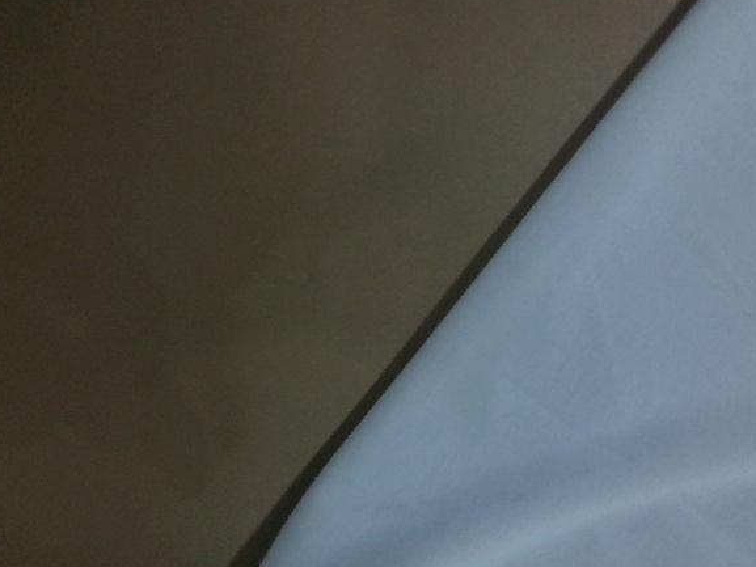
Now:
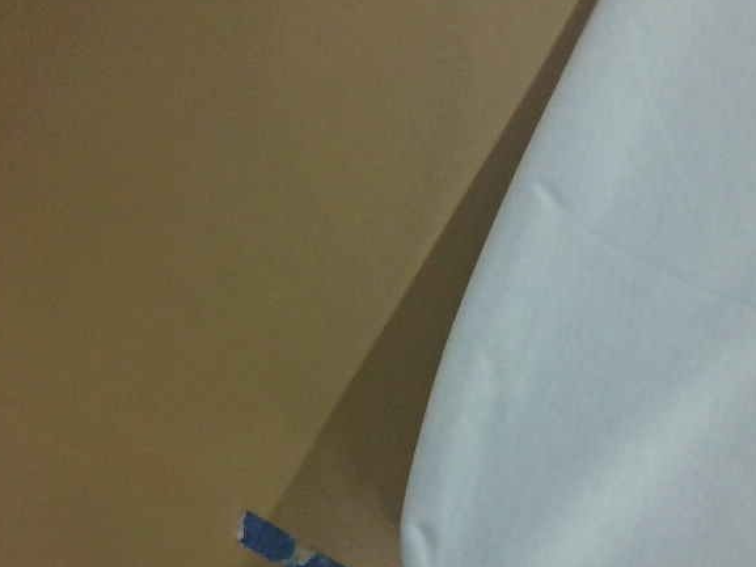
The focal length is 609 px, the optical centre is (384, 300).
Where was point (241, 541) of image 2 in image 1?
out of view
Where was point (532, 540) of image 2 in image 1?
out of view
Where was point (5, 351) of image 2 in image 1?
out of view
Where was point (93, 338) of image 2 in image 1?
out of view
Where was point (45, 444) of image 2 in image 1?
out of view
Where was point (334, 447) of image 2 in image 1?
out of view
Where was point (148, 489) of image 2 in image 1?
out of view
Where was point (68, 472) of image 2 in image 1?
out of view
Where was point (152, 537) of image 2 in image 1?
out of view
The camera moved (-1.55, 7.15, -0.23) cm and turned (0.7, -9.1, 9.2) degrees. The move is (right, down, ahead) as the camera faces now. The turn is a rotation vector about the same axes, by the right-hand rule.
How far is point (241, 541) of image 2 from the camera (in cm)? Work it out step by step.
Same point in image 1: out of view, so can't triangulate
Depth by eye: about 18.9 cm
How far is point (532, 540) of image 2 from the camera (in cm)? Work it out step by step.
Same point in image 1: out of view, so can't triangulate
Depth by eye: about 18.6 cm
